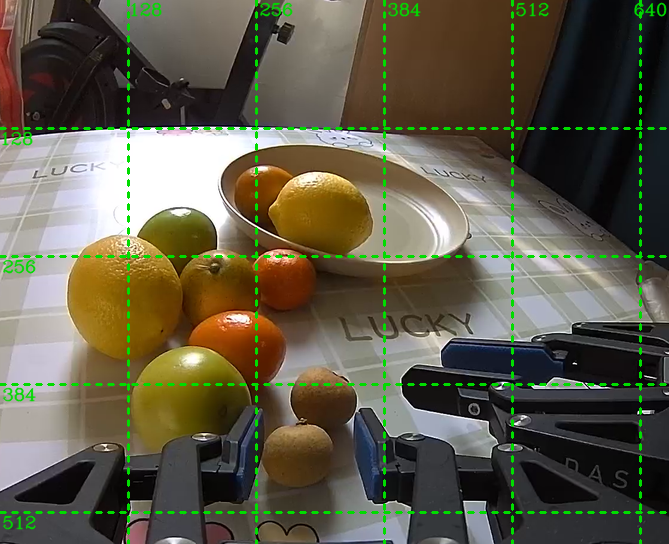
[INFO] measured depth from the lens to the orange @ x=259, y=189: 30cm.
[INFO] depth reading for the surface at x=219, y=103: 104cm.
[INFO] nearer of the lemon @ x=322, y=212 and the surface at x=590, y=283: The lemon @ x=322, y=212.
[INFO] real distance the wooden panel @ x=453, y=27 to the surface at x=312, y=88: 86cm.
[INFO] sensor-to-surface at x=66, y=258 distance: 25cm.
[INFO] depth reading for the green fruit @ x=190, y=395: 14cm.
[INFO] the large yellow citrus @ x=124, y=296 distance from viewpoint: 17cm.
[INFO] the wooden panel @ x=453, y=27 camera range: 62cm.
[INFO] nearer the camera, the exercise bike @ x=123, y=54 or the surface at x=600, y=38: The surface at x=600, y=38.
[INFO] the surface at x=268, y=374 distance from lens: 19cm.
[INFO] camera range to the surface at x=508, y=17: 59cm.
